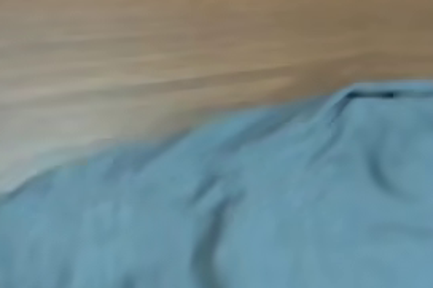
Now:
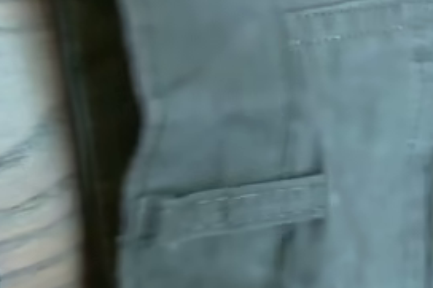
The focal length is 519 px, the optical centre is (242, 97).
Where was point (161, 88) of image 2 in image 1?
out of view
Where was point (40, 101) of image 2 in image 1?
out of view
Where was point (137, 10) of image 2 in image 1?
out of view
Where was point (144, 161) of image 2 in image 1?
out of view
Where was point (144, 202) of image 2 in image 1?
out of view
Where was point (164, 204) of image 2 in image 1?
out of view
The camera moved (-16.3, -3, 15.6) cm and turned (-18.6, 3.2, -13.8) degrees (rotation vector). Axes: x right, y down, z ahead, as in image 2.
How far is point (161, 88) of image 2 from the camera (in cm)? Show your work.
In image 1: out of view, so can't triangulate
Depth ≈ 11.0 cm
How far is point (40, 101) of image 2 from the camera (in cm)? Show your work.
In image 1: out of view, so can't triangulate
Depth ≈ 10.8 cm
